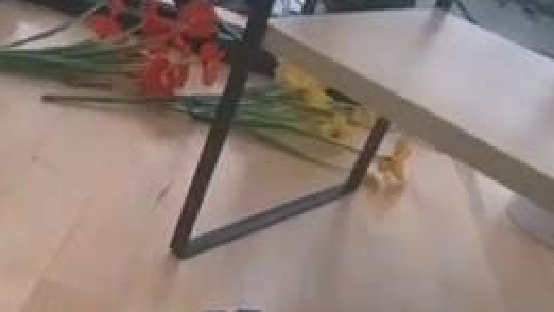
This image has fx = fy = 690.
the point at (x=43, y=68) vs the point at (x=37, y=268) nearer: point at (x=37, y=268)
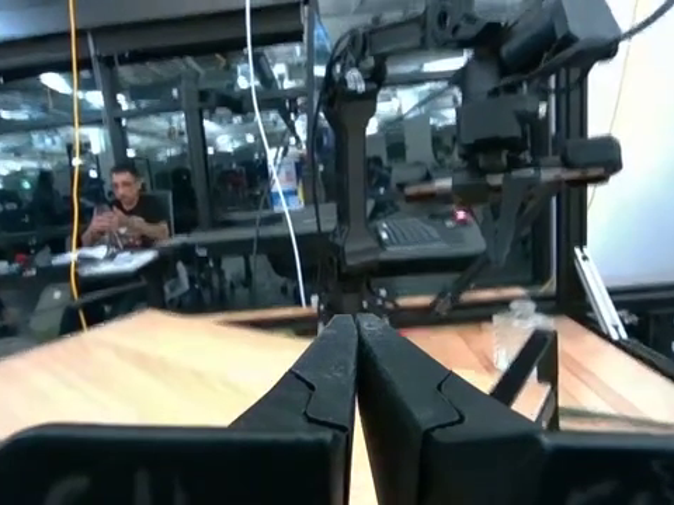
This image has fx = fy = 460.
the point at (x=134, y=251) vs the point at (x=34, y=272) nearer: point at (x=34, y=272)
